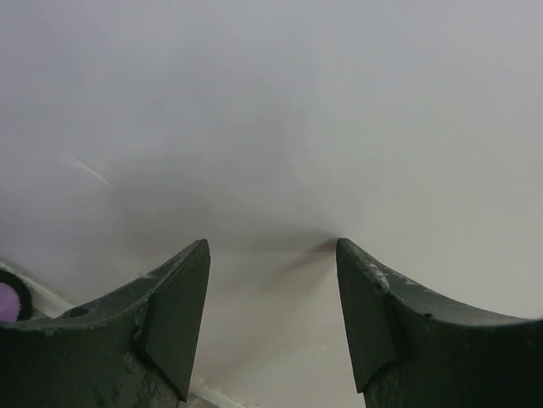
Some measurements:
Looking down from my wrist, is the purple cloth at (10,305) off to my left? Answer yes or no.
Yes.
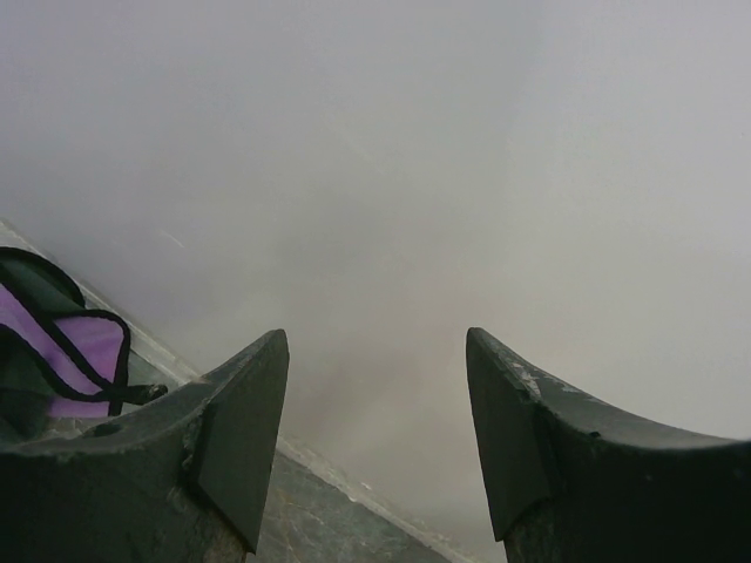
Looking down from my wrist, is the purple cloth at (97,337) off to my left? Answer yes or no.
Yes.
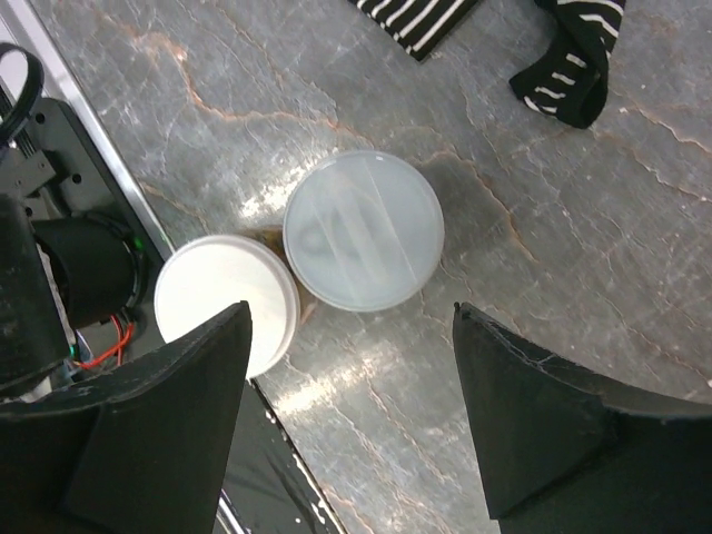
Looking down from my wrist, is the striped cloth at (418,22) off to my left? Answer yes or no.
No.
